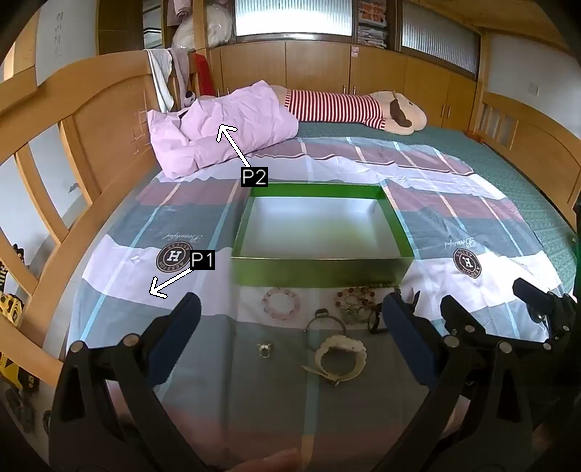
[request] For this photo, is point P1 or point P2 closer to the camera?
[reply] Point P1 is closer to the camera.
